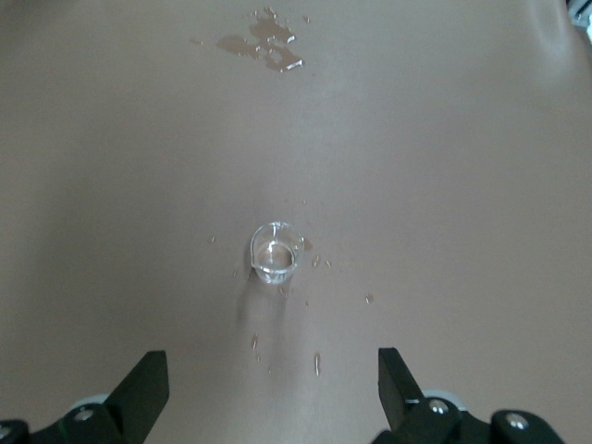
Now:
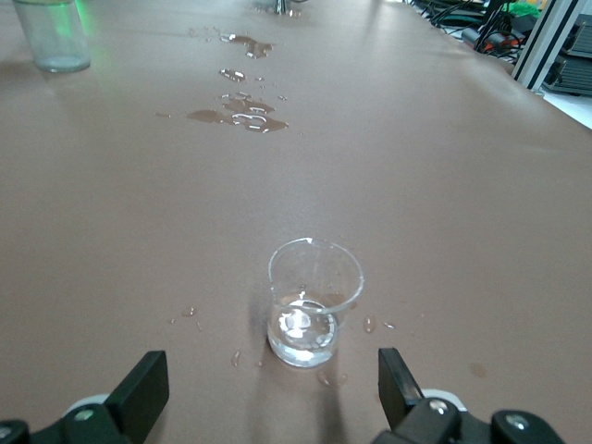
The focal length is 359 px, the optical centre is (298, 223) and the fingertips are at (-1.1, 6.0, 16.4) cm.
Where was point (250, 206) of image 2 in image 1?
[256, 154]
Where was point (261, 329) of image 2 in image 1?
[249, 262]
